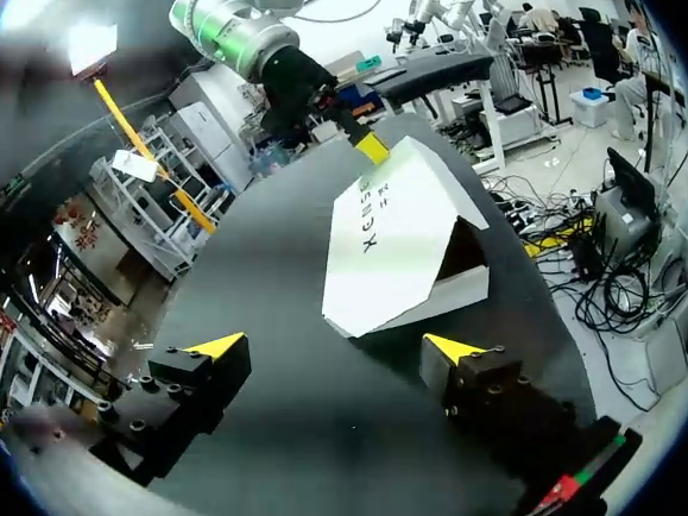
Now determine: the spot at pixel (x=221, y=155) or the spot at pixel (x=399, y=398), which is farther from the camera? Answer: The spot at pixel (x=221, y=155).
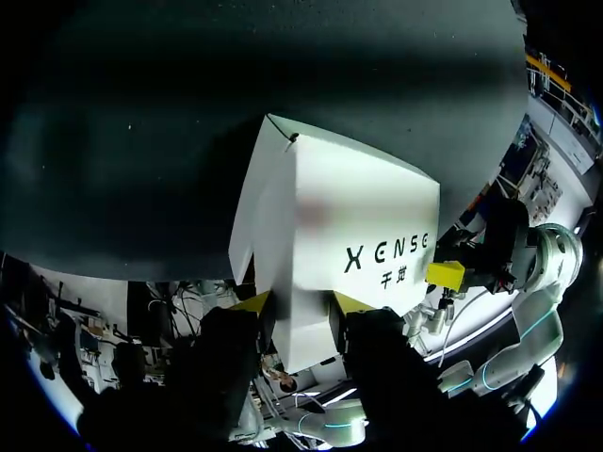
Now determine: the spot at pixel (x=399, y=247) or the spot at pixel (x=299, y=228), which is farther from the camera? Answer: The spot at pixel (x=399, y=247).
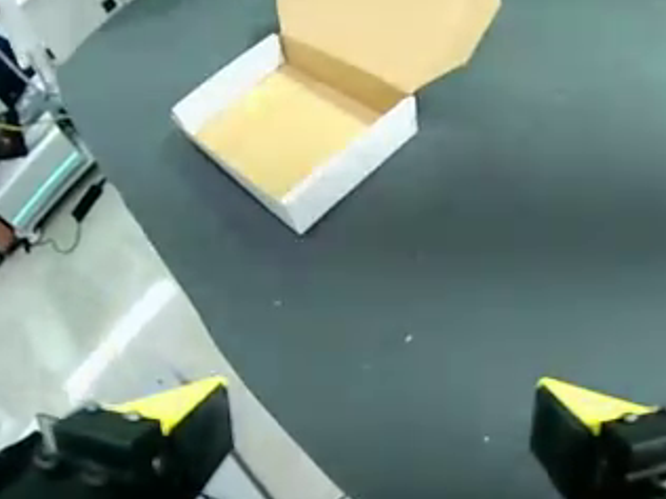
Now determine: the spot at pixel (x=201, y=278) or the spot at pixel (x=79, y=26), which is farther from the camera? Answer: The spot at pixel (x=79, y=26).
